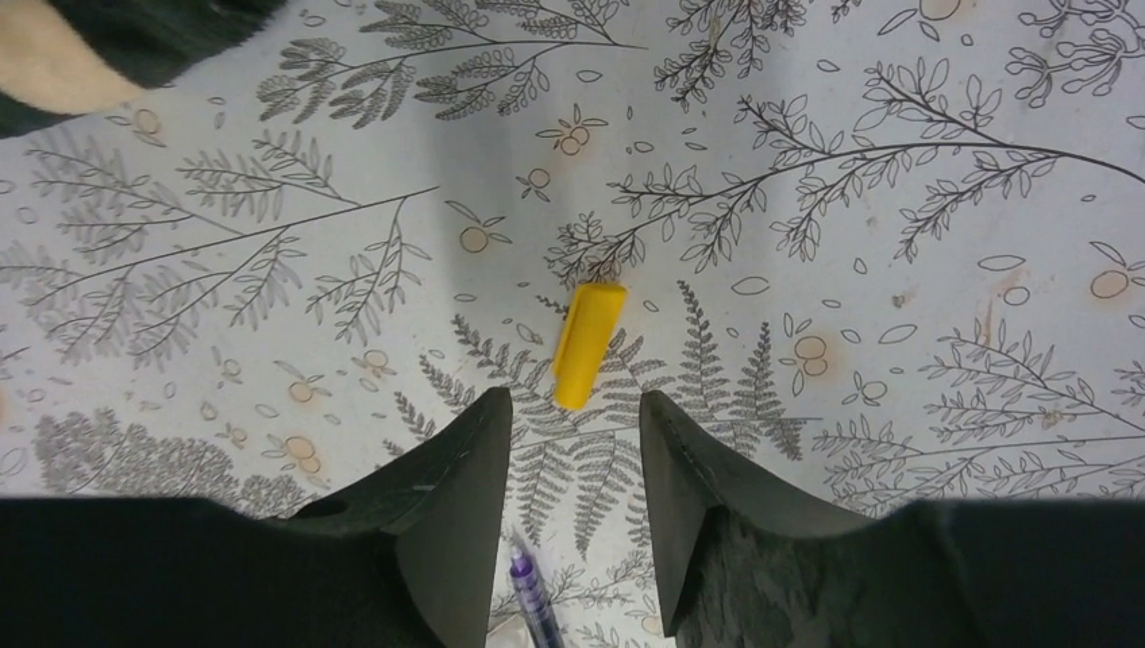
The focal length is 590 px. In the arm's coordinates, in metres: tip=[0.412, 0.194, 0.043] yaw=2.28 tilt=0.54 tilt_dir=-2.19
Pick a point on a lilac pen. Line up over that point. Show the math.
Lilac pen: at (523, 566)
Spot straight below the gripper: (590, 357)
Offset right in the picture ≈ -0.025 m
Offset up in the picture ≈ -0.086 m
Picture right, in the arm's axes = (cos(yaw), sin(yaw)) = (cos(2.28), sin(2.28)) = (-0.651, 0.759)
Picture up, in the arm's axes = (-sin(yaw), cos(yaw)) = (-0.759, -0.651)
Move = offset right × picture right + offset up × picture up = -0.025 × (-0.651, 0.759) + (-0.086) × (-0.759, -0.651) = (0.082, 0.037) m
New position = tip + move = (0.412, 0.194) + (0.082, 0.037) = (0.494, 0.231) m
Length of the move = √(0.082² + 0.037²) = 0.090 m
Lined up before moving (within 0.02 m)? 0.090 ≥ 0.02, so no
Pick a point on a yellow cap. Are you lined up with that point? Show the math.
Yellow cap: at (598, 300)
Spot straight below the gripper: (590, 357)
Offset right in the picture ≈ 0.003 m
Offset up in the picture ≈ 0.019 m
Picture right, in the arm's axes = (cos(yaw), sin(yaw)) = (cos(2.28), sin(2.28)) = (-0.651, 0.759)
Picture up, in the arm's axes = (-sin(yaw), cos(yaw)) = (-0.759, -0.651)
Move = offset right × picture right + offset up × picture up = 0.003 × (-0.651, 0.759) + 0.019 × (-0.759, -0.651) = (-0.016, -0.010) m
New position = tip + move = (0.412, 0.194) + (-0.016, -0.010) = (0.396, 0.184) m
Length of the move = √((-0.016)² + (-0.010)²) = 0.019 m
Lined up (within 0.02 m)? 0.019 < 0.02, so yes
